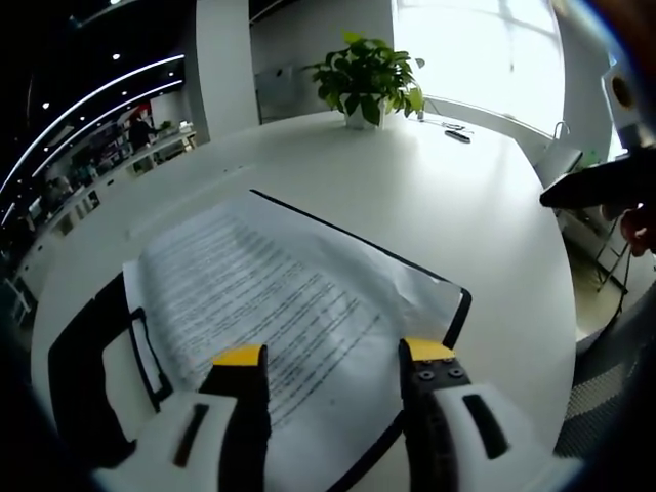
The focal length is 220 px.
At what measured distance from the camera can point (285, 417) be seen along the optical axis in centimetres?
8.7

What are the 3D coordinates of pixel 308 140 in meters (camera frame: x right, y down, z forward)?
(-0.062, -0.283, 0.532)

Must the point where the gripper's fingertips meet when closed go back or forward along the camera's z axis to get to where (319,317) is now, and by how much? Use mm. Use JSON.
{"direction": "forward", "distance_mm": 21}

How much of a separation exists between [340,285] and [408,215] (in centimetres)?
13.3

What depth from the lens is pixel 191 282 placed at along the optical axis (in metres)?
0.160

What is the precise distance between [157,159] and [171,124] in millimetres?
1424

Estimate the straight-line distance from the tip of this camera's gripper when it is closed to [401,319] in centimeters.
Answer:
4.6

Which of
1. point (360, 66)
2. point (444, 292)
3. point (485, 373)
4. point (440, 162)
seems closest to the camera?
point (485, 373)

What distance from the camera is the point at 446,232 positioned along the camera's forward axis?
21.3cm

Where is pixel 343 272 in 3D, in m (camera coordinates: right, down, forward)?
(0.010, 0.020, 0.166)

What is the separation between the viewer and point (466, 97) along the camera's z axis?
4.440ft

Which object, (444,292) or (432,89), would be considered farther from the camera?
(432,89)

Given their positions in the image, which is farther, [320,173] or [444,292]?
[320,173]

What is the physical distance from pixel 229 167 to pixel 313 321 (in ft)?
1.397

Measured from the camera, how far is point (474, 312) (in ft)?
0.452

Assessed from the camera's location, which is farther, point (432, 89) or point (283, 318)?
point (432, 89)

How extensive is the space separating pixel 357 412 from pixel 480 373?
0.287 ft

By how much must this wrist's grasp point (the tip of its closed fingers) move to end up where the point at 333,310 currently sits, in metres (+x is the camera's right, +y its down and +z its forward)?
(-0.002, -0.016, 0.025)

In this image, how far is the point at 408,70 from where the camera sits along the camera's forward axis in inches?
19.85

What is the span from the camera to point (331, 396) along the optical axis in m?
0.097

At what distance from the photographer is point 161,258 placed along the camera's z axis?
0.183 meters

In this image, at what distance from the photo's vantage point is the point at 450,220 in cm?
22.8

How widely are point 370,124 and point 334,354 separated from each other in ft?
2.301

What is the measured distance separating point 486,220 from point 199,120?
2978 mm

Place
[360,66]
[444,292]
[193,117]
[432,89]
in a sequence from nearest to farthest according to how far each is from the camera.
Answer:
[444,292] < [360,66] < [432,89] < [193,117]

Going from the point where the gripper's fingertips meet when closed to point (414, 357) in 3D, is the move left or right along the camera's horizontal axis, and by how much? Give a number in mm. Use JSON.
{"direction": "right", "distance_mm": 32}

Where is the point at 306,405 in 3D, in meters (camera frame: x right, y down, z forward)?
(-0.013, 0.086, 0.093)
